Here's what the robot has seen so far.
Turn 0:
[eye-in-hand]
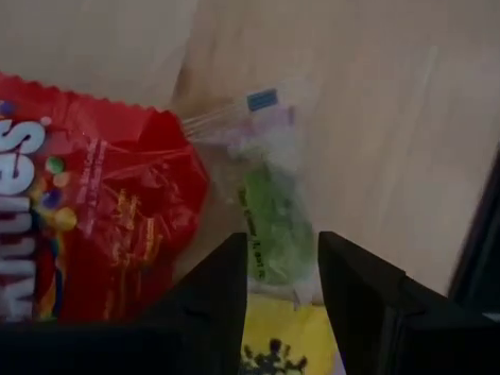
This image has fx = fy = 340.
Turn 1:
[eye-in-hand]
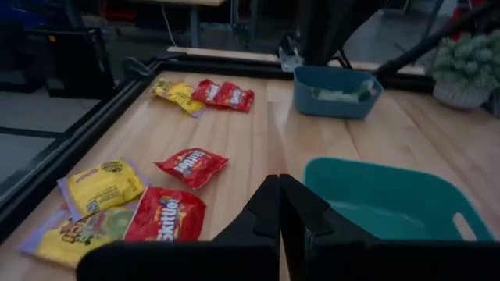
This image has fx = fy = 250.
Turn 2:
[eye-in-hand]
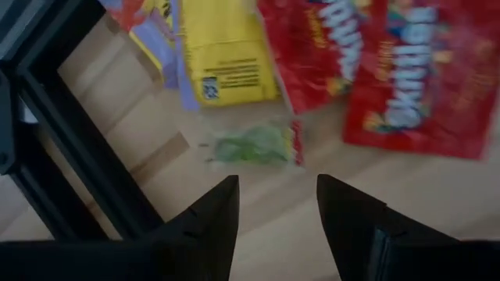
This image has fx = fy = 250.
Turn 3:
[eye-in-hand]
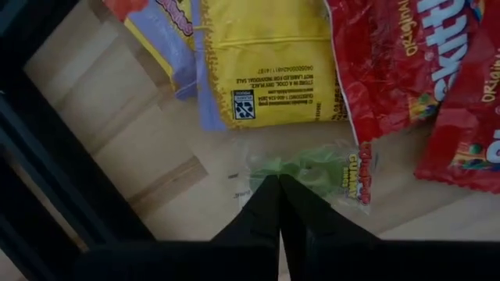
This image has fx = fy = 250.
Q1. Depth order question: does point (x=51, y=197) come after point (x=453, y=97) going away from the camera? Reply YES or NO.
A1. YES

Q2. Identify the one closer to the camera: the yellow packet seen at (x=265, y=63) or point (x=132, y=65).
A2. the yellow packet seen at (x=265, y=63)

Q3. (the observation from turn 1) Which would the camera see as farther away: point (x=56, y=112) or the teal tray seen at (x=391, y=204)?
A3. point (x=56, y=112)

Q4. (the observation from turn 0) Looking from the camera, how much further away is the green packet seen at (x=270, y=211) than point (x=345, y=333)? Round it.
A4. 3 centimeters

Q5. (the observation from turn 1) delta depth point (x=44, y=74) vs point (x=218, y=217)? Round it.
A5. 179 centimeters

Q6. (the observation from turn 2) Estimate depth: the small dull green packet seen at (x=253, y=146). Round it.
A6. 16 centimeters

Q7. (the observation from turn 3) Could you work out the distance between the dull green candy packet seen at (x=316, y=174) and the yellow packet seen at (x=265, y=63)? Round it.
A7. 5 centimeters

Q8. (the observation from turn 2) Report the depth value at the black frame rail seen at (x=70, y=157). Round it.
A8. 17 centimeters

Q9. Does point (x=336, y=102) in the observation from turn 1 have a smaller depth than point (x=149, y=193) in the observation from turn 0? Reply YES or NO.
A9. NO

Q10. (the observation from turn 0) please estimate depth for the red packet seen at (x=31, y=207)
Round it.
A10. 8 centimeters

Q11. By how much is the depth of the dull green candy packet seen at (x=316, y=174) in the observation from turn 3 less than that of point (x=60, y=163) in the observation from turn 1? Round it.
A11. 18 centimeters

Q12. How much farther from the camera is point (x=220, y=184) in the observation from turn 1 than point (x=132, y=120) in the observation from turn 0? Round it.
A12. 22 centimeters

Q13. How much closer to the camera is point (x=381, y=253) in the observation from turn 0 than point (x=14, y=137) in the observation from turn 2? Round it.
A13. 4 centimeters

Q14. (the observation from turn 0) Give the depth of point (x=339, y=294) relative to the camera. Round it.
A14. 9 centimeters

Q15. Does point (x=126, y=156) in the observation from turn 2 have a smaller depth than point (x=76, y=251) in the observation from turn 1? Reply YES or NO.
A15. YES

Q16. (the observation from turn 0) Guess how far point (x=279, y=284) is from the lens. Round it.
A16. 12 centimeters

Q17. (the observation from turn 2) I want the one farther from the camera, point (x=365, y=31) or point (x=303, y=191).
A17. point (x=303, y=191)

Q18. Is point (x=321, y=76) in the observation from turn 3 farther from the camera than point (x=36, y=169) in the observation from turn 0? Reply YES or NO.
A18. YES

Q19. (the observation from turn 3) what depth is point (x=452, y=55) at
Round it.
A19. 9 centimeters

